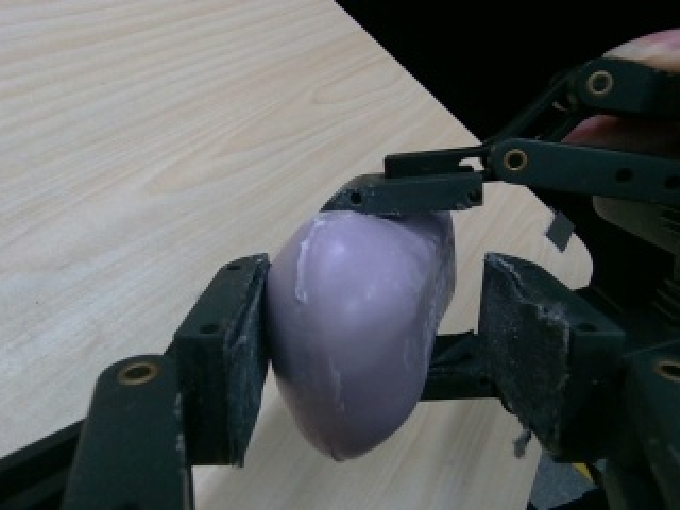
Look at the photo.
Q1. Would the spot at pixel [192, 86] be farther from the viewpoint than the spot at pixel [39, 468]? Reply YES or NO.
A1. YES

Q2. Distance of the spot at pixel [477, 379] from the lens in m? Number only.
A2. 0.121

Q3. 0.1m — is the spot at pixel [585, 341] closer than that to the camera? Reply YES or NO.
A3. YES

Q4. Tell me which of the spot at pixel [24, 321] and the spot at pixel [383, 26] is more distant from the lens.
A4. spot at pixel [383, 26]

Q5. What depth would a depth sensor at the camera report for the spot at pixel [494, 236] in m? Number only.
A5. 0.353

